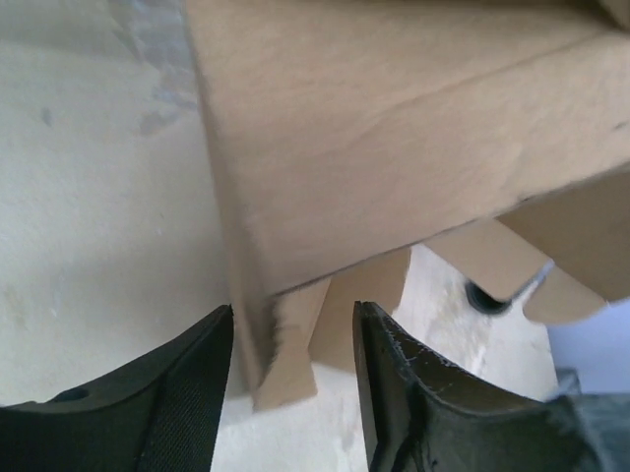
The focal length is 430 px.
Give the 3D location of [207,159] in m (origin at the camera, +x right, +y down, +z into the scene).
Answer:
(-0.079, -0.056, 0.312)

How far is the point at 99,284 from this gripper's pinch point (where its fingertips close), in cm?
16.0

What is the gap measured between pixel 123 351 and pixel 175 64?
20.2 centimetres

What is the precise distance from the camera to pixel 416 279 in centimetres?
45.6

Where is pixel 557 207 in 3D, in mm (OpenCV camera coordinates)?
(181, -21, 313)

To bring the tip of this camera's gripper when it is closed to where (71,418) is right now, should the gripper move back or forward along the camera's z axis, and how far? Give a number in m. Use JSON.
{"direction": "back", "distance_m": 0.099}

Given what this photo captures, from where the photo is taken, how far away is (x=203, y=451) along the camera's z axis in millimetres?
99

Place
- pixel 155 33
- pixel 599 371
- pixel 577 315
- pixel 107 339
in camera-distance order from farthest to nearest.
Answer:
pixel 599 371, pixel 577 315, pixel 155 33, pixel 107 339

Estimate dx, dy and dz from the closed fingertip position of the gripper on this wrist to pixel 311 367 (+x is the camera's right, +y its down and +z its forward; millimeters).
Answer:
(3, 81, 195)

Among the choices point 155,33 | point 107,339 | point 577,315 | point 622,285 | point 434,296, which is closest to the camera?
point 107,339

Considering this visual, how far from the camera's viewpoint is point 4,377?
0.704ft

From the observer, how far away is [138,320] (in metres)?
0.262

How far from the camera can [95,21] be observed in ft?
0.903

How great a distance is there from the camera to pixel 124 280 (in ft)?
0.855

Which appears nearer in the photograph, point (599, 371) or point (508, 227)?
point (508, 227)

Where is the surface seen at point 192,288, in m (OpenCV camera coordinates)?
(-0.083, 0.036, 0.288)

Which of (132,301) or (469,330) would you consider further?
(469,330)

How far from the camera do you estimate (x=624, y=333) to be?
63.1 cm

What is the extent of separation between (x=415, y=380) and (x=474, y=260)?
0.300 m

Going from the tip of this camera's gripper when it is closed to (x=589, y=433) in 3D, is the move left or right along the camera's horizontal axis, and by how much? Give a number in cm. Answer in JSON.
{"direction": "right", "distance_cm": 2.6}

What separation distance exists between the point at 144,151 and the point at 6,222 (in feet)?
0.296

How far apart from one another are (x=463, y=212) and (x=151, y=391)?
0.294 ft

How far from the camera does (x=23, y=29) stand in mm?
247

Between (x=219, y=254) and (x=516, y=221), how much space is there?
9.35 inches

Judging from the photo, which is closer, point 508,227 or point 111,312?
point 111,312

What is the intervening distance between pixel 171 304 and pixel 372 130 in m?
0.206

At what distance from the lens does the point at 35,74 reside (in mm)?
247
